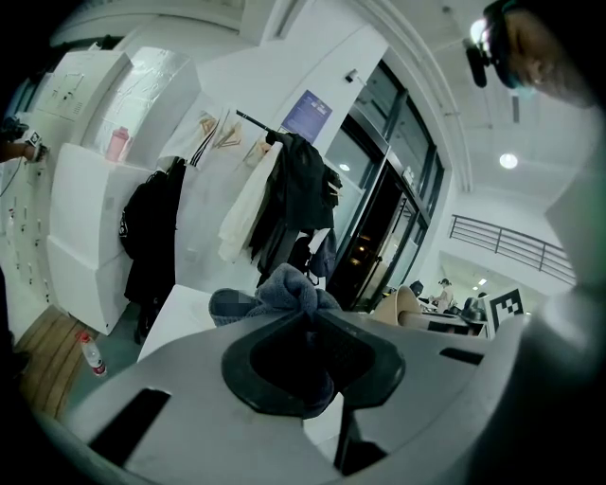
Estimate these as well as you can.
Prompt: Depth of the point at (198, 279) from the viewer (millimetres)?
Response: About 976 mm

Prompt: Estimate depth: the point at (347, 163). (in millimetres)
Response: About 1739 mm

Prompt: If I'm looking through this camera, how far away is the point at (238, 260) (millimetres)?
Response: About 1086 mm

